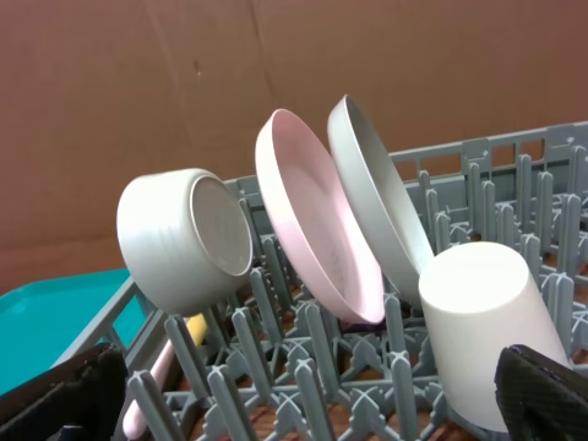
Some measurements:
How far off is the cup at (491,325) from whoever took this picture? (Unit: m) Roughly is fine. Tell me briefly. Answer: It's about 0.19 m away.
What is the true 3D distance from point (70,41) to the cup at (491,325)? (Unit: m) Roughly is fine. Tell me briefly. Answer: approx 0.68 m
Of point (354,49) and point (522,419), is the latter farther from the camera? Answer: No.
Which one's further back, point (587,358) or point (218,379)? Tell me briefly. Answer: Point (587,358) is deeper.
